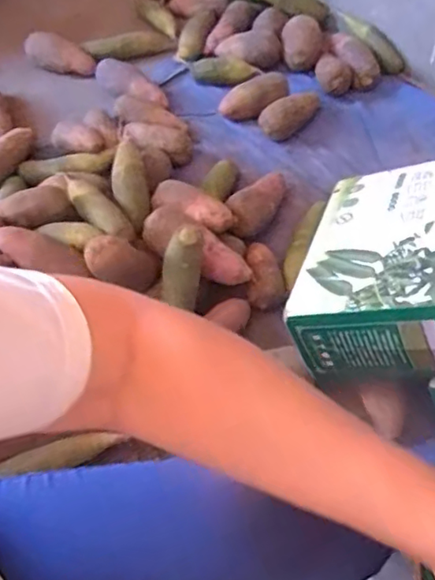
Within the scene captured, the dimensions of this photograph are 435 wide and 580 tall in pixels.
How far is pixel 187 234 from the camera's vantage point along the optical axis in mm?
848

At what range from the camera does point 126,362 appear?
0.275m

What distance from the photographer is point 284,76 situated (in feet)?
3.964

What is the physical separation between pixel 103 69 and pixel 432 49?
2.311 feet

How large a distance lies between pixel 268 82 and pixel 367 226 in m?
0.527

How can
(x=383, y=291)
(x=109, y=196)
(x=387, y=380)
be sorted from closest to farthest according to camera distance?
(x=383, y=291) < (x=387, y=380) < (x=109, y=196)

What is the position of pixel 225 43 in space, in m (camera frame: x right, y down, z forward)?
(0.020, -0.551, 1.286)

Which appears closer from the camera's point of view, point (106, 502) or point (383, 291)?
point (106, 502)

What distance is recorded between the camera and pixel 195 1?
1382mm

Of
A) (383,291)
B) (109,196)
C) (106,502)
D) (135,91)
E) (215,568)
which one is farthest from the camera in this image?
(135,91)

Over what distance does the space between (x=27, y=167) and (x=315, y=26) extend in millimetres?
721

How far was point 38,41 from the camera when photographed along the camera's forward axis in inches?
48.99

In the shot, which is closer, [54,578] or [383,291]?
[54,578]

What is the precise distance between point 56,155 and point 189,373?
957 millimetres

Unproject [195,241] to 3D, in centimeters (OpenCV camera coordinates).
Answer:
(-3.2, -7.2, 84.7)

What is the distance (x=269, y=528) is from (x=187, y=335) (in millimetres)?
168

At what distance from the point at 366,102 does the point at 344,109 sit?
63 mm

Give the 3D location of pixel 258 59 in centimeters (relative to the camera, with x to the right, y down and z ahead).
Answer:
(9.0, -50.6, 126.1)

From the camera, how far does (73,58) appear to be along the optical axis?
49.72 inches

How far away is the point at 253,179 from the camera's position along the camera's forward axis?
1121 mm

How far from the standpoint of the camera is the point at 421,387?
2.598ft

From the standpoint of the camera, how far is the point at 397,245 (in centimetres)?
76.3

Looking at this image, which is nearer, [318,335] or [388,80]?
[318,335]
